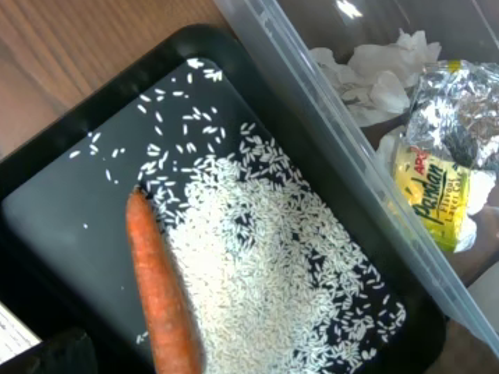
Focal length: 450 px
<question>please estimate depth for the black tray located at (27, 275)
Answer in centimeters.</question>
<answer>26.9</answer>
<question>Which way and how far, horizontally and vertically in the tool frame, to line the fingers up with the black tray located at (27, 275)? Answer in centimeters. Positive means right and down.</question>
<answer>[-16.4, 9.2]</answer>
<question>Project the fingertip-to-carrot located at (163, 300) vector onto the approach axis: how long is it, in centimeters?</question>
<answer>14.4</answer>
